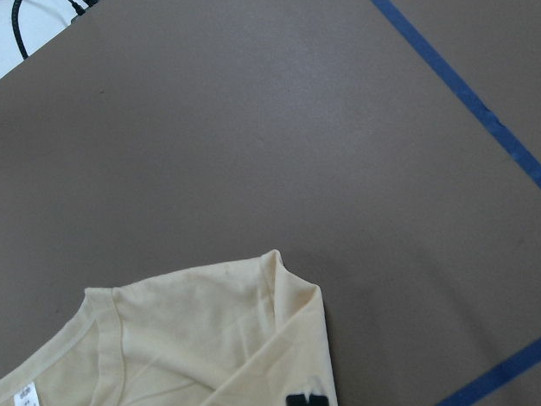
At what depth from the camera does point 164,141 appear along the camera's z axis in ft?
1.01

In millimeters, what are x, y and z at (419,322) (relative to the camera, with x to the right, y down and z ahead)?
(90, 72, 240)

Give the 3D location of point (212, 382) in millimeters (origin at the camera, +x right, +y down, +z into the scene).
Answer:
(-38, 115, 257)

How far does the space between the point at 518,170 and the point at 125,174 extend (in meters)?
0.27

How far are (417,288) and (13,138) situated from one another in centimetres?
34.2

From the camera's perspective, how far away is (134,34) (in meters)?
0.34

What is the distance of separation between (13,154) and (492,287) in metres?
0.37

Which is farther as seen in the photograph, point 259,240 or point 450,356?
point 259,240

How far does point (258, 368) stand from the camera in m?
0.25

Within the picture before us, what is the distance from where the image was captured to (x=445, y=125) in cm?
26.1

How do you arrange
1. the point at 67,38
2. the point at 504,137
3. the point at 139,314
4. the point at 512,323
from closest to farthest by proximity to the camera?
the point at 512,323 → the point at 504,137 → the point at 139,314 → the point at 67,38

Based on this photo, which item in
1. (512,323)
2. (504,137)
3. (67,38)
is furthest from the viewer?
(67,38)

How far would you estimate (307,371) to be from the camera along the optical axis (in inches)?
9.57

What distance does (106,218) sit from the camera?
304 millimetres

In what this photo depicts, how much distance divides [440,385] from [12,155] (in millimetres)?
365

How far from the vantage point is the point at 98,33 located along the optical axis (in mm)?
345

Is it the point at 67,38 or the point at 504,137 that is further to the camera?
the point at 67,38

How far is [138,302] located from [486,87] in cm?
27.5

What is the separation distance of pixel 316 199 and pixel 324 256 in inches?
1.53

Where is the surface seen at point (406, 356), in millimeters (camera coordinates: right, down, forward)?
(81, 91, 238)

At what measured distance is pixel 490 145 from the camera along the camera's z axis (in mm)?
252

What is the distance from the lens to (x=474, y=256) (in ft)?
0.79

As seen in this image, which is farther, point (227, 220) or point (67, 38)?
point (67, 38)
